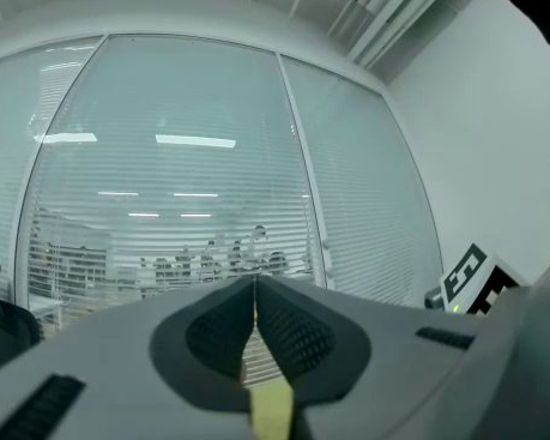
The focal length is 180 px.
If I'm looking through this camera, how far away is point [378, 296] (m)? No need to be exact. 0.74
Am I right that point [236, 108] is closer to the camera than point [153, 112], or not? Return a boolean. False
Work out how much farther point [270, 251] lies from the camera than point [138, 234] does. Answer in m. No need to be exact. 0.16
How much distance lies between point [270, 251] and point [191, 83], point to point (m)? No need to be exact. 0.81
